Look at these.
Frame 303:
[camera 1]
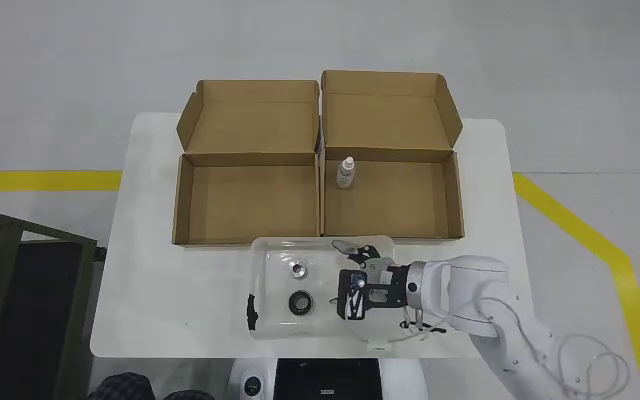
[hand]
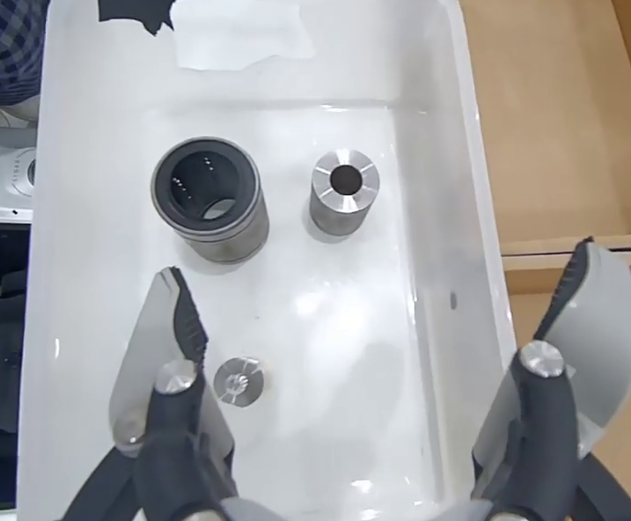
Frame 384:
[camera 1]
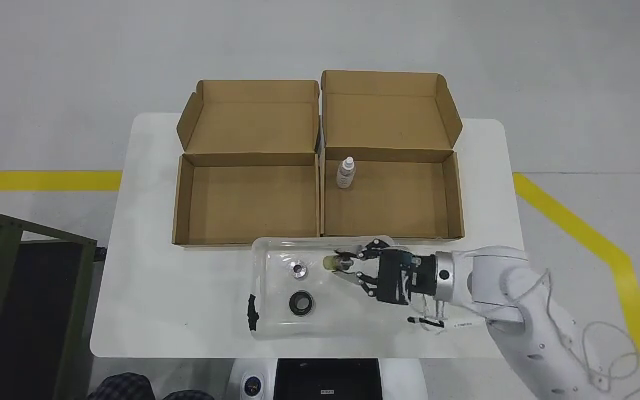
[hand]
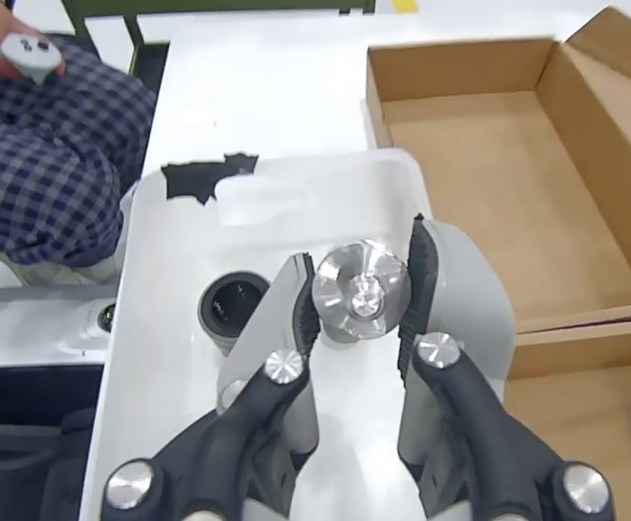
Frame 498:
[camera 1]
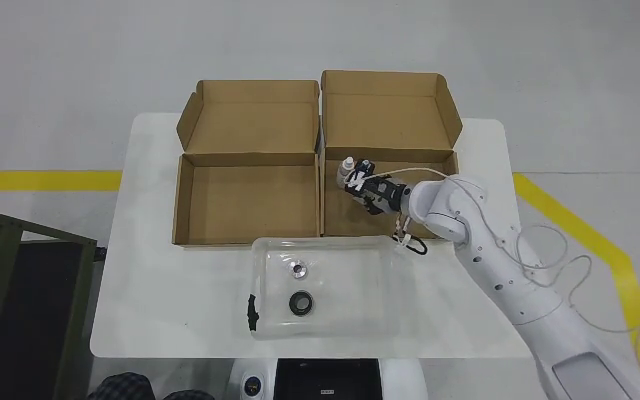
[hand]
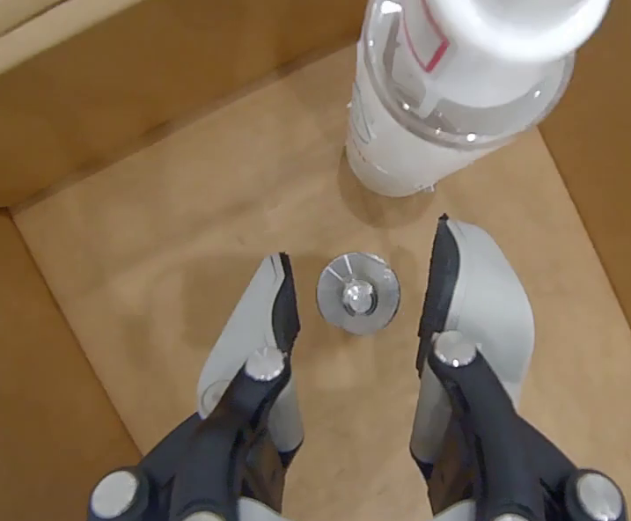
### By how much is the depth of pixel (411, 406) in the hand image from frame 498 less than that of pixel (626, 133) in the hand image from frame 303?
12.8 centimeters.

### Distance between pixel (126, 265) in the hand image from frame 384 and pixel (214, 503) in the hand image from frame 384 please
~23.3 centimeters.

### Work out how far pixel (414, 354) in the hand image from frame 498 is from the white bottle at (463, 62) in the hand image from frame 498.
~13.2 centimeters.

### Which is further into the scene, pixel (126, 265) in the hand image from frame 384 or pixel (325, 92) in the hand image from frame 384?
Pixel (325, 92) in the hand image from frame 384.

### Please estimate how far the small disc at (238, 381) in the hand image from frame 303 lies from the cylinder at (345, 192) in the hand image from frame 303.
~11.8 centimeters.

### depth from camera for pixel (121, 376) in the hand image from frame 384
~24.2 centimeters.

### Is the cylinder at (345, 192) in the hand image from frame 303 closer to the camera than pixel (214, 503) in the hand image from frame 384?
No.

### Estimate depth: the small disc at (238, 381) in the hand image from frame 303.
~21.5 centimeters.

